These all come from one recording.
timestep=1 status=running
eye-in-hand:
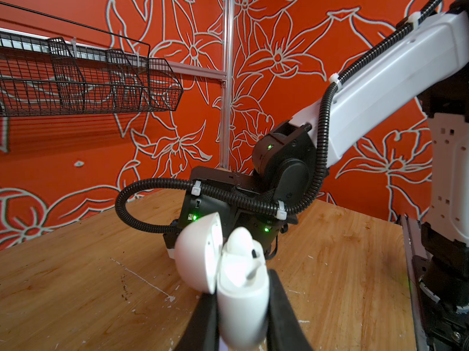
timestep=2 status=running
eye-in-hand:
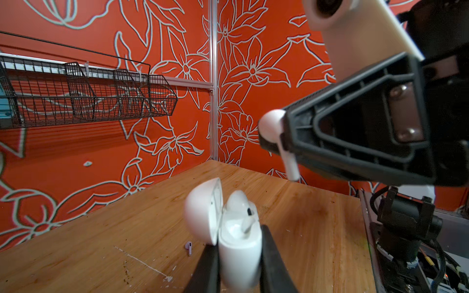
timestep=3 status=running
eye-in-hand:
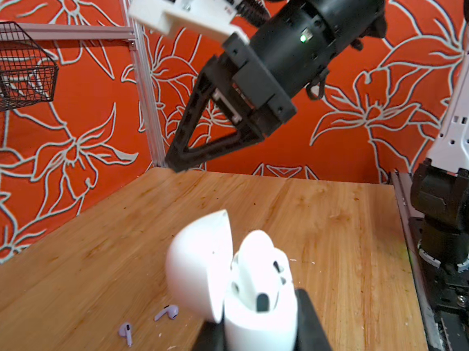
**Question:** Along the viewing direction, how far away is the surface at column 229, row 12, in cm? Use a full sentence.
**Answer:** The distance from the camera to the surface at column 229, row 12 is 20.8 cm.

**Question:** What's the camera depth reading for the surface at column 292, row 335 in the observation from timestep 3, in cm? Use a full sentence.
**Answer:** The range from the camera to the surface at column 292, row 335 in the observation from timestep 3 is 7.4 cm.

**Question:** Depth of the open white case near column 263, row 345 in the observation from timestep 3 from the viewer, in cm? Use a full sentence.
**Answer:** The open white case near column 263, row 345 in the observation from timestep 3 is at a depth of 7.1 cm.

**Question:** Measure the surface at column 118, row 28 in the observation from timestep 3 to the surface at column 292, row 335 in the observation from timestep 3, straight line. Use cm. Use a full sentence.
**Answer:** The distance from the surface at column 118, row 28 in the observation from timestep 3 to the surface at column 292, row 335 in the observation from timestep 3 is 87.8 cm.

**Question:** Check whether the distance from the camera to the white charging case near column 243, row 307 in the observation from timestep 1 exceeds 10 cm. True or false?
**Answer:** False

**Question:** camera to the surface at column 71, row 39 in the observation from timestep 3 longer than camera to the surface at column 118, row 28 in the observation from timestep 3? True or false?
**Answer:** False

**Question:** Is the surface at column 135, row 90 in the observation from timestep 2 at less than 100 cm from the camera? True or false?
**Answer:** True

